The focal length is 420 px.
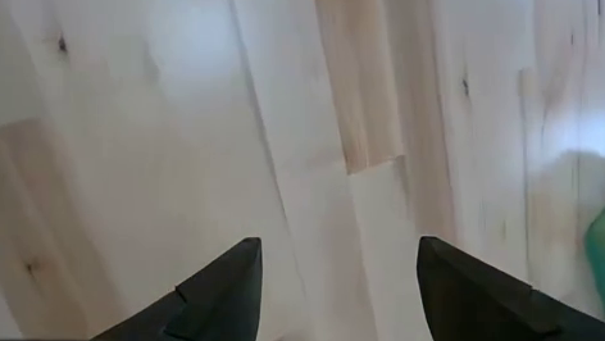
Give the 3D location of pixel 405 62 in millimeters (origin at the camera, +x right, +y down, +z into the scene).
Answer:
(61, -64, 251)

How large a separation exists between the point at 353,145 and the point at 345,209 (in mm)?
38

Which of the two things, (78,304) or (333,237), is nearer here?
(78,304)

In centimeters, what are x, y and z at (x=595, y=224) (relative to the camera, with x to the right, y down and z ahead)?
(26.6, 5.0, 37.8)

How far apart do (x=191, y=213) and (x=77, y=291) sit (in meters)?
0.061

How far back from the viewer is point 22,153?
166 millimetres

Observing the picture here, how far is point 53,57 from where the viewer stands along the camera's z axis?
16.6 centimetres

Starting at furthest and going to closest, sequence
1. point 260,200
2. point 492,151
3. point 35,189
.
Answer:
point 492,151
point 260,200
point 35,189

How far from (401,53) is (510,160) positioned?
5.14 inches

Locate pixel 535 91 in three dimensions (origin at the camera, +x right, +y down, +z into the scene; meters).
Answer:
(0.172, -0.058, 0.312)

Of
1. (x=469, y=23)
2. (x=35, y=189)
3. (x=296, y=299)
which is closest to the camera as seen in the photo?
(x=35, y=189)

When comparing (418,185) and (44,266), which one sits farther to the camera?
(418,185)

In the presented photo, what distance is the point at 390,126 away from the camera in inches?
9.95

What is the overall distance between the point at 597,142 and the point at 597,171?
0.026 m

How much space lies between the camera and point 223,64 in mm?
200

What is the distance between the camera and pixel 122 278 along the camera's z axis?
0.192 metres

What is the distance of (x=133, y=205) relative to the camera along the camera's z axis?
0.190 m

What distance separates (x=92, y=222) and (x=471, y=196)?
0.791ft

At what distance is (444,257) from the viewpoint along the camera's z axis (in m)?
0.090

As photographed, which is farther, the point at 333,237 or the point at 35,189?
the point at 333,237

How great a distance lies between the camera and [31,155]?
0.168 metres

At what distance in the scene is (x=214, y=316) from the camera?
2.69 inches

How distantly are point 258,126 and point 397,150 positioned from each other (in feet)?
0.307
